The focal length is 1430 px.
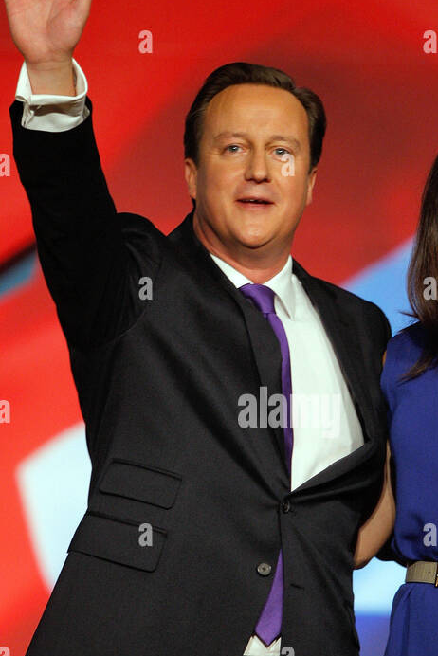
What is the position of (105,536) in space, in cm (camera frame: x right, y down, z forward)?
(-17, 31, 211)

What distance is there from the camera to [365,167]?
3570 mm

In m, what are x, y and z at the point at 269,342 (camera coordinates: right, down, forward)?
(0.08, 0.02, 2.25)

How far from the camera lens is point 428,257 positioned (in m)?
2.39

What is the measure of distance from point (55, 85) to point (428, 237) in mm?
698

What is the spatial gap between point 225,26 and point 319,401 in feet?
5.06

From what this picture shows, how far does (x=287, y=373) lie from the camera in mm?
2266

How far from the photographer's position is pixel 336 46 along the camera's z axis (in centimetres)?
357

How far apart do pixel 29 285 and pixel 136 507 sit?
1.51 meters

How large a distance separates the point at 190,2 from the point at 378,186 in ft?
2.08

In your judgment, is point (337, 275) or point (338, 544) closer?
point (338, 544)

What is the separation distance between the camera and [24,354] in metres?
3.51

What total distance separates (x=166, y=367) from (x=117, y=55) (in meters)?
1.56

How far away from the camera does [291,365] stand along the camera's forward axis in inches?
90.3

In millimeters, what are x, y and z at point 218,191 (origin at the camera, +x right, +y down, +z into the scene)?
(0, -220, 2346)

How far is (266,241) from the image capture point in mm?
2304

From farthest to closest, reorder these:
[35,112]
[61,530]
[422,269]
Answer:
[61,530], [422,269], [35,112]

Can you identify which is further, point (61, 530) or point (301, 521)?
point (61, 530)

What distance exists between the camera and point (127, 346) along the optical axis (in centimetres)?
219

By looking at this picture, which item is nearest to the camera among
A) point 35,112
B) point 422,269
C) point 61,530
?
point 35,112

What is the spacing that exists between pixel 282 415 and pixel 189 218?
40cm

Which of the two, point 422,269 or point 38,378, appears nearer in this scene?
point 422,269

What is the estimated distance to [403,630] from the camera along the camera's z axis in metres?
2.19
